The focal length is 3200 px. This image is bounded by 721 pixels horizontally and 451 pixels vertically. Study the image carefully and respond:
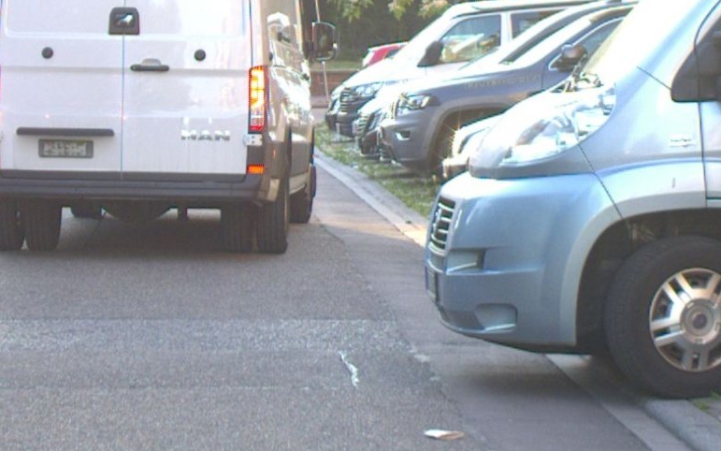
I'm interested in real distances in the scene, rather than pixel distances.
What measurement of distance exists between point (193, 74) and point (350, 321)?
184 inches

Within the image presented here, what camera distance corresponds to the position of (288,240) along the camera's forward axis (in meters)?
22.1

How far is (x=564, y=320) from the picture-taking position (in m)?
13.2

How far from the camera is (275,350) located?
14969 mm

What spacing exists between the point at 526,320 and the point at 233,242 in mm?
8932

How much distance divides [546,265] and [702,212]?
29.5 inches

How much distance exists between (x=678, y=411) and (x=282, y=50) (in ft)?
28.1

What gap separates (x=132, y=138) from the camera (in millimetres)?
20878

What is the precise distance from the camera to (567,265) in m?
13.1

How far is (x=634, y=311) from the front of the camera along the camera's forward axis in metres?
13.1

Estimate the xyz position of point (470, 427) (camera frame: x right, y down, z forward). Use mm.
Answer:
(416, 755, 12189)

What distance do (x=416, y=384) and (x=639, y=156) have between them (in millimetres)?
1443

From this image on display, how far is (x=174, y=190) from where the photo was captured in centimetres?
2106

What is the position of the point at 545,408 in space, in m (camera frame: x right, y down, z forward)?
(0.74, 0.72, 12.90)

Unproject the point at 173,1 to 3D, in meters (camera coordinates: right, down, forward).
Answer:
(-1.22, -1.46, 20.96)

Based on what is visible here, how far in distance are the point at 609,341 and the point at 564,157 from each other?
32.2 inches

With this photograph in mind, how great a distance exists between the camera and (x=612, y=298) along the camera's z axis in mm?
13415

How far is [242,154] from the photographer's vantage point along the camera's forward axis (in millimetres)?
20993
